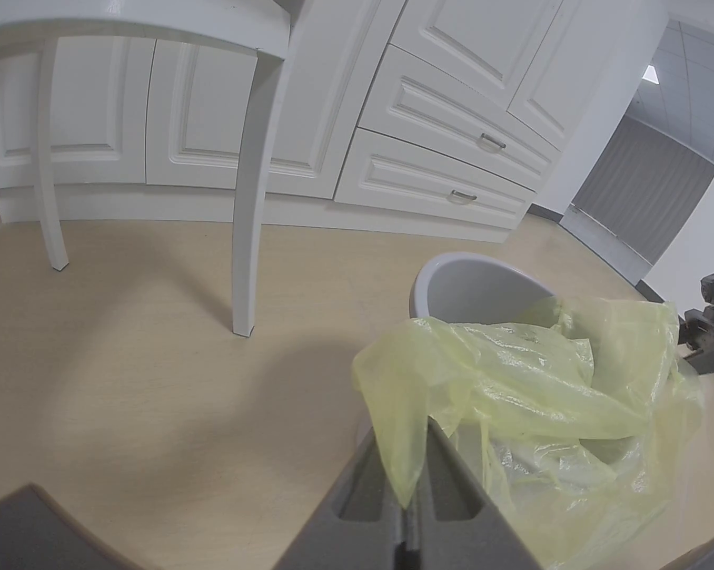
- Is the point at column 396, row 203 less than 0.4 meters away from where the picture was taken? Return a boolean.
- false
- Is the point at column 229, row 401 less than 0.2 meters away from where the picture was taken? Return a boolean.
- false
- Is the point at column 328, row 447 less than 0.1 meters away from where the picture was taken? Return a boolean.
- false
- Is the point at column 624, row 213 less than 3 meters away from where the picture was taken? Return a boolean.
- false
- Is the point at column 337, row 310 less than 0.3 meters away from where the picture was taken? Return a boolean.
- false
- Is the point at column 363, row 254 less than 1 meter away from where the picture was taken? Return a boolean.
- true
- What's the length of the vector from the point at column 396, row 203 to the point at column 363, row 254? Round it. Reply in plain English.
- That's roughly 0.18 meters.
